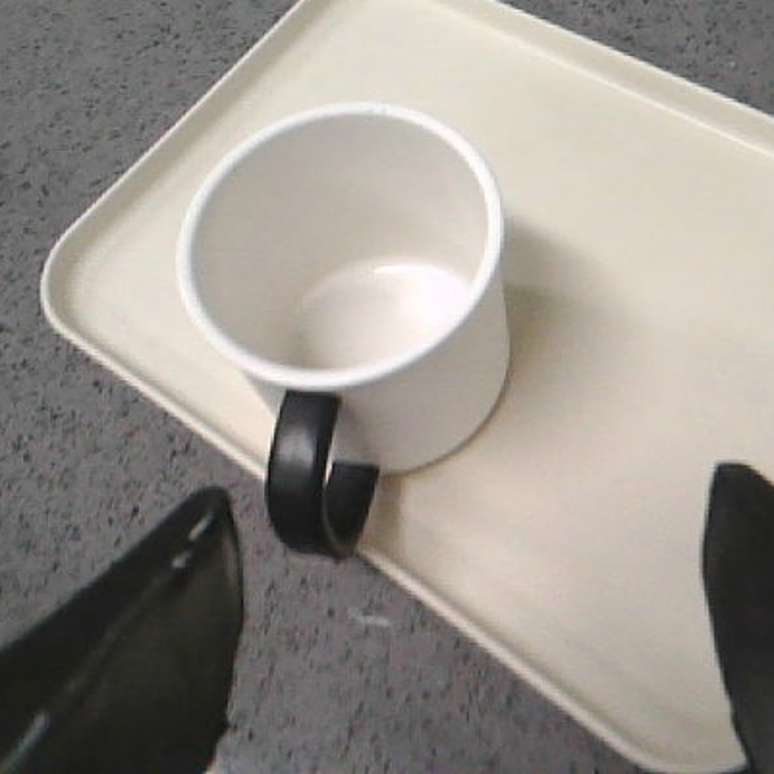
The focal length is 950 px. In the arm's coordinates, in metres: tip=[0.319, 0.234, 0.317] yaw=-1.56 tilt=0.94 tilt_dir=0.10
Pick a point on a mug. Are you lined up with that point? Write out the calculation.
Mug: pixel (342, 242)
Where the gripper would land if it went straight down: (567, 762)
Error right in the image ≈ -0.067 m
Error up in the image ≈ 0.166 m
Image right, in the arm's axes = (cos(yaw), sin(yaw)) = (cos(-1.56), sin(-1.56)) = (0.011, -1.000)
Image up, in the arm's axes = (-sin(yaw), cos(yaw)) = (1.000, 0.011)
Move = error right · image right + error up · image up = -0.067 · (0.011, -1.000) + 0.166 · (1.000, 0.011) = (0.165, 0.069) m
Target = tip + move = (0.319, 0.234) + (0.165, 0.069) = (0.484, 0.303) m
Length of the move = √(0.165² + 0.069²) = 0.179 m
Lined up (within 0.02 m)? 0.179 ≥ 0.02, so no
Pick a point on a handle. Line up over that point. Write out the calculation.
Handle: pixel (317, 495)
Where the gripper would land if it went straight down: (567, 762)
Error right in the image ≈ -0.058 m
Error up in the image ≈ 0.057 m
Image right, in the arm's axes = (cos(yaw), sin(yaw)) = (cos(-1.56), sin(-1.56)) = (0.011, -1.000)
Image up, in the arm's axes = (-sin(yaw), cos(yaw)) = (1.000, 0.011)
Move = error right · image right + error up · image up = -0.058 · (0.011, -1.000) + 0.057 · (1.000, 0.011) = (0.056, 0.059) m
Target = tip + move = (0.319, 0.234) + (0.056, 0.059) = (0.375, 0.293) m
Length of the move = √(0.056² + 0.059²) = 0.081 m
Lined up before moving (within 0.02 m)? 0.081 ≥ 0.02, so no
